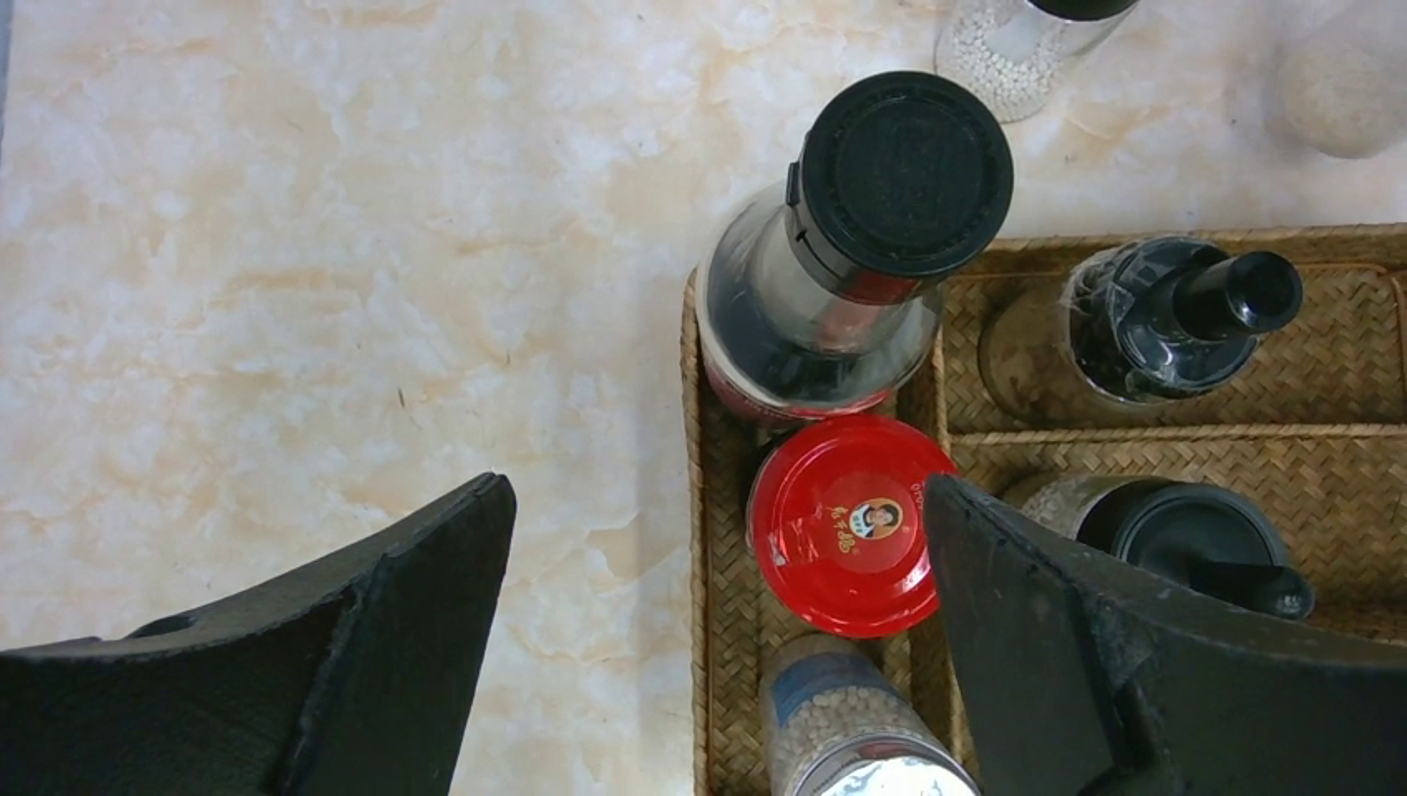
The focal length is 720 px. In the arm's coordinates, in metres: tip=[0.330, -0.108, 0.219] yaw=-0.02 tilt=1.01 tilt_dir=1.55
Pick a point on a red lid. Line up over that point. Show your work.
Red lid: at (837, 539)
Going straight down, the gripper lands at: (710, 495)
Offset right in the image ≈ 0.037 m
Offset up in the image ≈ -0.014 m
Image right, in the arm's axes = (cos(yaw), sin(yaw)) = (cos(-0.02), sin(-0.02)) = (1.000, -0.020)
Image up, in the arm's axes = (-sin(yaw), cos(yaw)) = (0.020, 1.000)
Move = offset right × image right + offset up × image up = 0.037 × (1.000, -0.020) + (-0.014) × (0.020, 1.000) = (0.037, -0.015) m
New position = tip + move = (0.330, -0.108) + (0.037, -0.015) = (0.367, -0.123) m
Length of the move = √(0.037² + (-0.015)²) = 0.040 m
Lined up before the move (within 0.02 m)? 0.040 ≥ 0.02, so no
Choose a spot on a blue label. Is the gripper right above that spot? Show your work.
Blue label: at (833, 670)
Going straight down, the gripper lands at: (710, 495)
Offset right in the image ≈ 0.048 m
Offset up in the image ≈ -0.068 m
Image right, in the arm's axes = (cos(yaw), sin(yaw)) = (cos(-0.02), sin(-0.02)) = (1.000, -0.020)
Image up, in the arm's axes = (-sin(yaw), cos(yaw)) = (0.020, 1.000)
Move = offset right × image right + offset up × image up = 0.048 × (1.000, -0.020) + (-0.068) × (0.020, 1.000) = (0.047, -0.069) m
New position = tip + move = (0.330, -0.108) + (0.047, -0.069) = (0.377, -0.177) m
Length of the move = √(0.047² + (-0.069)²) = 0.083 m
Lined up (within 0.02 m)? 0.083 ≥ 0.02, so no
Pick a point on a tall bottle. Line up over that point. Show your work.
Tall bottle: at (1130, 339)
Going straight down, the gripper lands at: (710, 495)
Offset right in the image ≈ 0.143 m
Offset up in the image ≈ 0.053 m
Image right, in the arm's axes = (cos(yaw), sin(yaw)) = (cos(-0.02), sin(-0.02)) = (1.000, -0.020)
Image up, in the arm's axes = (-sin(yaw), cos(yaw)) = (0.020, 1.000)
Move = offset right × image right + offset up × image up = 0.143 × (1.000, -0.020) + 0.053 × (0.020, 1.000) = (0.144, 0.050) m
New position = tip + move = (0.330, -0.108) + (0.144, 0.050) = (0.474, -0.058) m
Length of the move = √(0.144² + 0.050²) = 0.152 m
Lined up before the move (within 0.02 m)? 0.152 ≥ 0.02, so no
